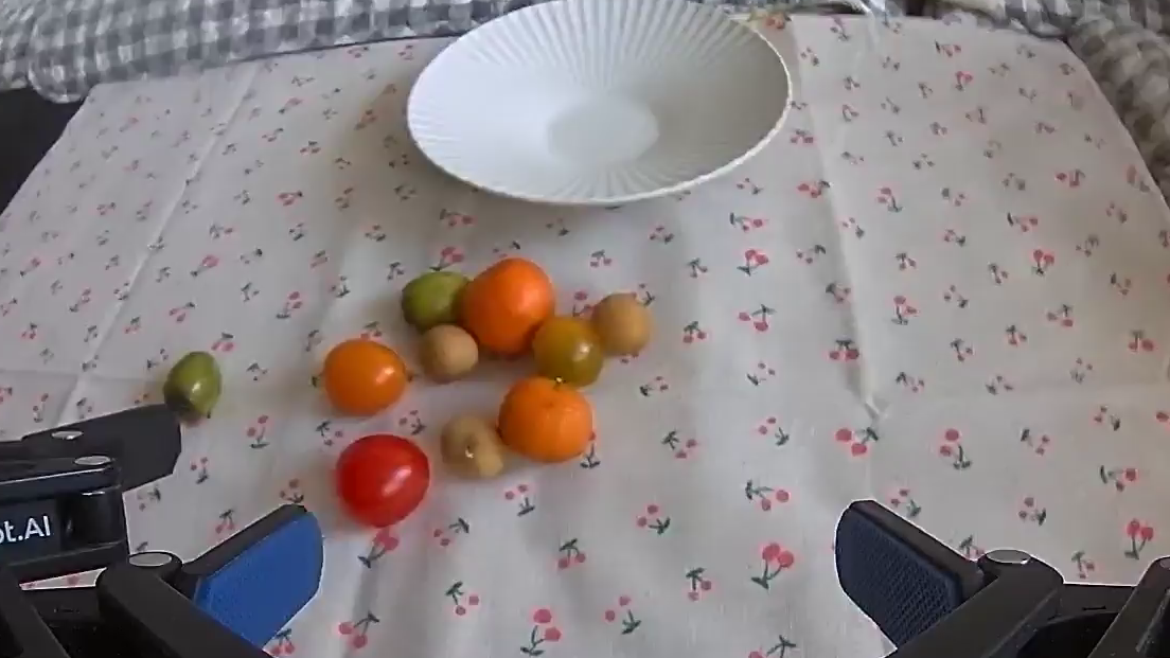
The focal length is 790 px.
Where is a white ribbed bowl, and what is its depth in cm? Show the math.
Location: (600, 96)
Edges: (409, 106), (790, 93)
Span in pixels = sqrt((790 - 409)^2 + (106 - 93)^2) = 381 px
Real span ≈ 21.5 cm
Distance = focal length * real span / span in pixels = 790 * 21.5 / 381 = 44.6 cm
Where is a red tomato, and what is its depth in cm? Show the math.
Location: (382, 469)
Edges: (383, 434), (383, 527)
Span in pixels = 527 - 434 = 93 px
Real span ≈ 3.7 cm
Distance = focal length * real span / span in pixels = 790 * 3.7 / 93 = 31.4 cm
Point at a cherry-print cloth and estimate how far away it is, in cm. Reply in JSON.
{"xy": [941, 302], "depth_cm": 35.5}
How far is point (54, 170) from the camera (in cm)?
52.5
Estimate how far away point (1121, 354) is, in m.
0.314
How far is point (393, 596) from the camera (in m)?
0.287
